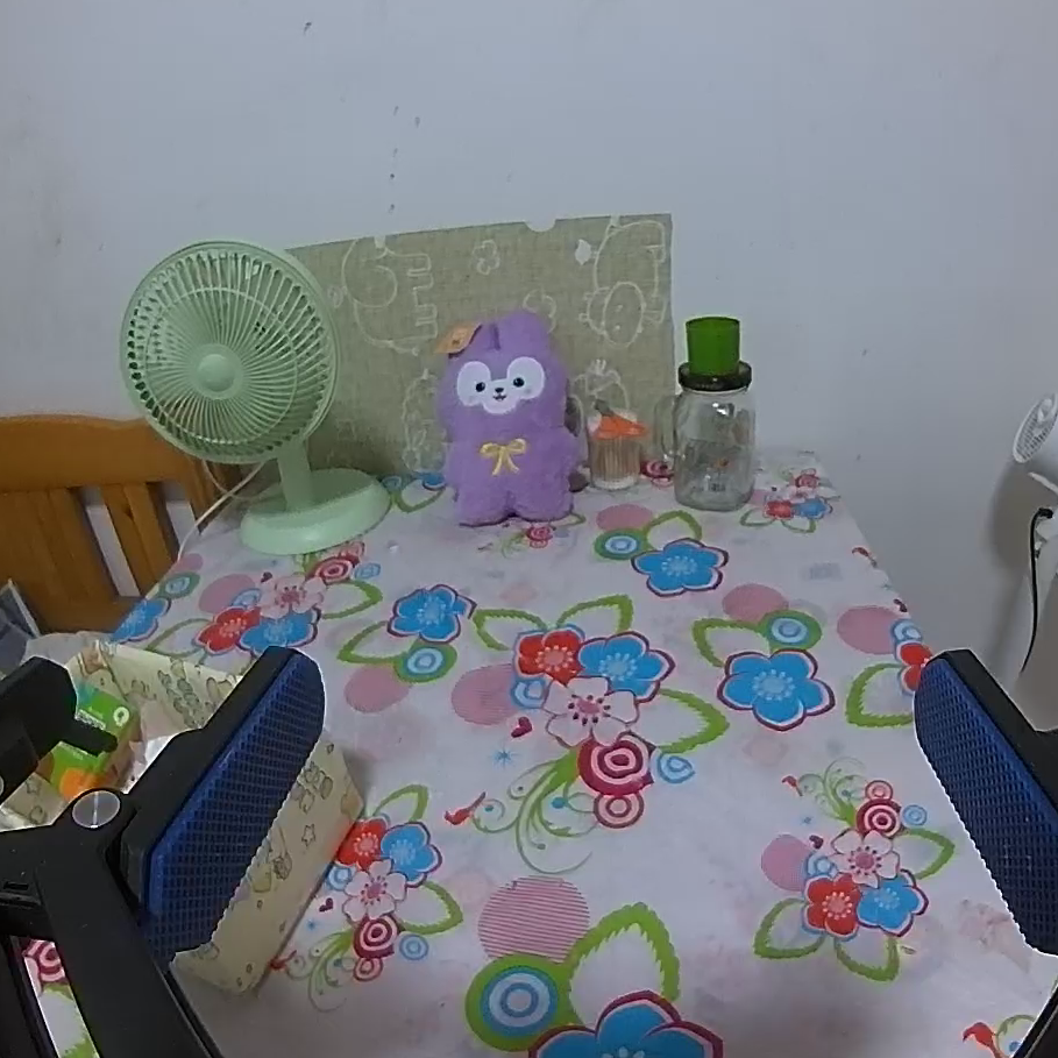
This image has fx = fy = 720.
To lose sight of the box at (172, 696) as quickly as possible by panning, which way should the camera go, right or left?
Answer: right
For someone being photographed and looking back at this camera, is the box at (172, 696) on their left or right?
Answer: right
